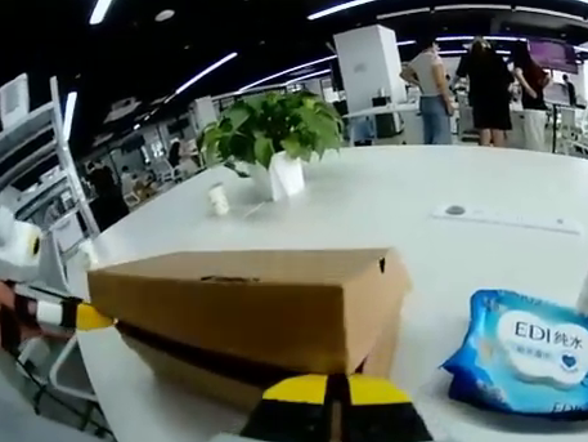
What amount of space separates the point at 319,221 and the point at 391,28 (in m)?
6.29

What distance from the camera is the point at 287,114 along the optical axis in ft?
2.08

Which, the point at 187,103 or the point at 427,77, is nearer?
the point at 427,77

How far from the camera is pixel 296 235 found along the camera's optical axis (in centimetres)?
51.9

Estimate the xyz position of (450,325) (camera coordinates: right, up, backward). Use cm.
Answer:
(16.1, -10.7, -23.2)

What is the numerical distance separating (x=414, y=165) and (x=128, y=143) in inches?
254.31

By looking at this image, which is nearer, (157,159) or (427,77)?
(427,77)

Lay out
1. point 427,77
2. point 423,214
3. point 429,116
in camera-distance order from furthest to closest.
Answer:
point 429,116, point 427,77, point 423,214

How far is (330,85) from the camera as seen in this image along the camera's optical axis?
5707mm

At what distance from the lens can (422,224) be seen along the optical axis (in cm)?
42.8

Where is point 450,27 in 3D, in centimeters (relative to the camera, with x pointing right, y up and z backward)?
(320.4, 447.9, -414.2)

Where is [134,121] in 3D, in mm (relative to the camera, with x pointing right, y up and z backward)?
(-3831, 2382, -5305)

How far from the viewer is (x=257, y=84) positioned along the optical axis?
6006 mm

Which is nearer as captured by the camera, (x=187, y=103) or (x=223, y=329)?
(x=223, y=329)

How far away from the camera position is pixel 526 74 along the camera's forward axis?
1.55 metres

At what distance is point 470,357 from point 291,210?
527 millimetres

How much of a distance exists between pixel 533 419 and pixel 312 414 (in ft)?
0.67

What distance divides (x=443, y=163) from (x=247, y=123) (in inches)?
22.18

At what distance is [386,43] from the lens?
14.741 feet

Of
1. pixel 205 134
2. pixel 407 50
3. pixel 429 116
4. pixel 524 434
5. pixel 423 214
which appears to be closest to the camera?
pixel 524 434

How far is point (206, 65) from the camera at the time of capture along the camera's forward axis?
4.79 m

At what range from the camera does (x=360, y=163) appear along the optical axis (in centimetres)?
90.1

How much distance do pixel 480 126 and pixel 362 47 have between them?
3.72 m
